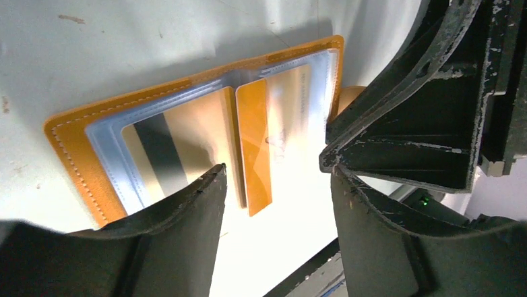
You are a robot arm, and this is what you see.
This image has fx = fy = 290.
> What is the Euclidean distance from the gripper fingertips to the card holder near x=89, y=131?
8.5 cm
